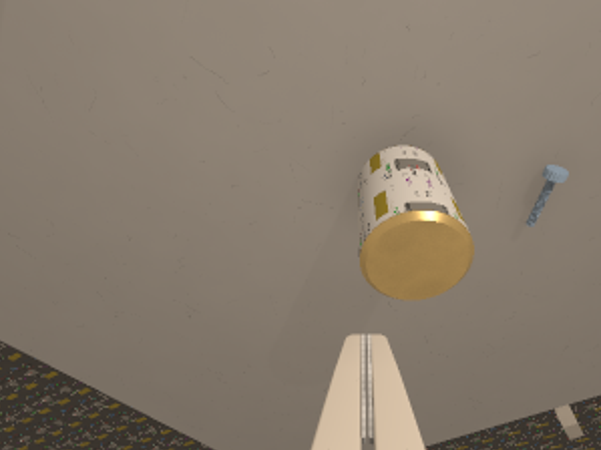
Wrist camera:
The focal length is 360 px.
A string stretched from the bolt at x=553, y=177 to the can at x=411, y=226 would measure 16.2 centimetres.
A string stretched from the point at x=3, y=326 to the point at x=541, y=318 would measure 62.7 centimetres.
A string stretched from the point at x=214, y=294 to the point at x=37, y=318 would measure 20.9 centimetres.
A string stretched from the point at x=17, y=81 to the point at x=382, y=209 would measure 28.1 centimetres.
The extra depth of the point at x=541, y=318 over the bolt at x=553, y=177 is 10.8 centimetres.
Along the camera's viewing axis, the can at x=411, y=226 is 20.6 centimetres out.
